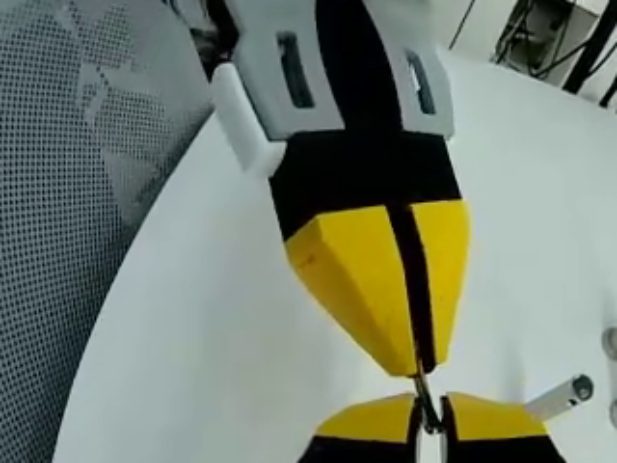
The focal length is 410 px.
> Which has the larger distance to the camera, the spot at x=351, y=265 or the spot at x=542, y=311?
The spot at x=542, y=311
> Depth of the spot at x=388, y=280 from the viewer in millimeters?
Roughly 99 mm
> Which object has the greater depth, the spot at x=573, y=191 or the spot at x=87, y=419?
The spot at x=573, y=191
> Range to the spot at x=508, y=357 in millimeters?
Roughly 215 mm
> How far back from the lens is the spot at x=496, y=377 in millimeters?
Roughly 207 mm
> The spot at x=388, y=280 and the spot at x=573, y=191: distance in millimeters?
Roughly 315 mm
